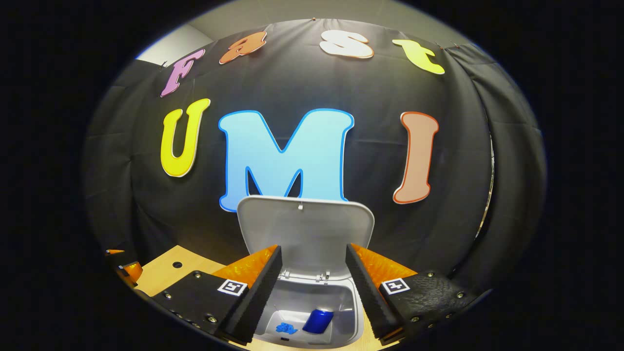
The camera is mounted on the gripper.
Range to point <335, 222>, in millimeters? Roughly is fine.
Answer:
184 mm.
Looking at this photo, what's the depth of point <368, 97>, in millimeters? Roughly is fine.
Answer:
335 mm from the camera.
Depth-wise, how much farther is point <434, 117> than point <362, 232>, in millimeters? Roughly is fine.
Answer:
By about 142 mm.
